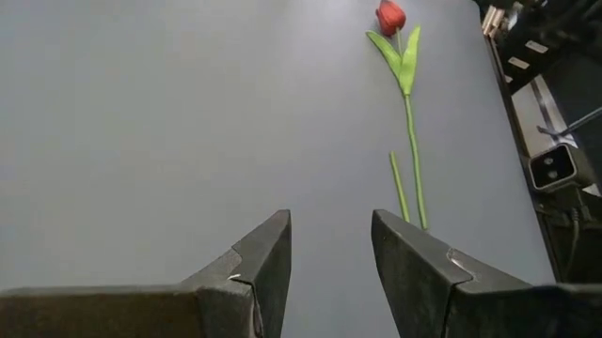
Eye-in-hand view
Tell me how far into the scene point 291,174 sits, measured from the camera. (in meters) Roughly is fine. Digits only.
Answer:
0.26
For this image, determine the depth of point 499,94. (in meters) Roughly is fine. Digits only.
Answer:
0.45
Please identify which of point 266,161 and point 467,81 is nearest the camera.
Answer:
point 266,161
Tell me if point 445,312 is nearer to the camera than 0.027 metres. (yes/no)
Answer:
no
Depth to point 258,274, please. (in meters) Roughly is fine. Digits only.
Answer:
0.06
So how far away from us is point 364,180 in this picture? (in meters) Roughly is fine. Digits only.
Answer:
0.29
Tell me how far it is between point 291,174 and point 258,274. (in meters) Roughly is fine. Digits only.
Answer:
0.20
